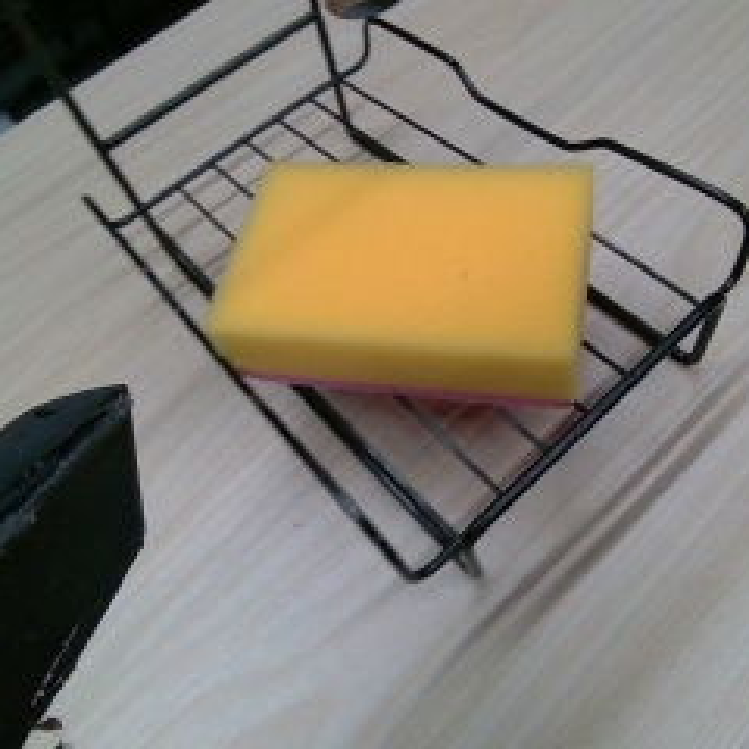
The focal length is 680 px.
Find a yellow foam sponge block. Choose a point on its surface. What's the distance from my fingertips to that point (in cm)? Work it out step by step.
Where the fingertips would meet: pixel (463, 419), depth ~ 11.4 cm
Yellow foam sponge block: pixel (404, 285), depth ~ 19.8 cm
Forward = object depth - fingertip depth = 19.8 - 11.4 = 8.4 cm
Right of the fingertips ~ -1.0 cm
Down from the fingertips ~ -3.4 cm
Straight-line distance = sqrt(forward**2 + right**2 + down**2) = sqrt(8.4**2 + (-1.0)**2 + (-3.4)**2) = 9.1 cm
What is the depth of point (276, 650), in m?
0.212
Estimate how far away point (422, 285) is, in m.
0.197
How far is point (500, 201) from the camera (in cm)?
20.8
